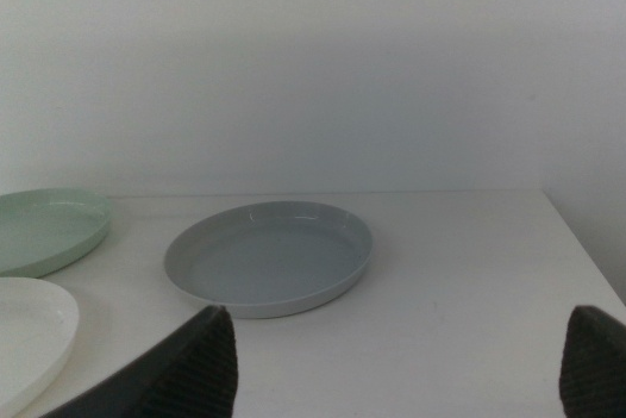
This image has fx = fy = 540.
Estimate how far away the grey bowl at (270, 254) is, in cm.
48.2
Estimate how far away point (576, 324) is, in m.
0.11
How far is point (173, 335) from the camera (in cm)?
10.1
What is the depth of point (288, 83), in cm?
59.5
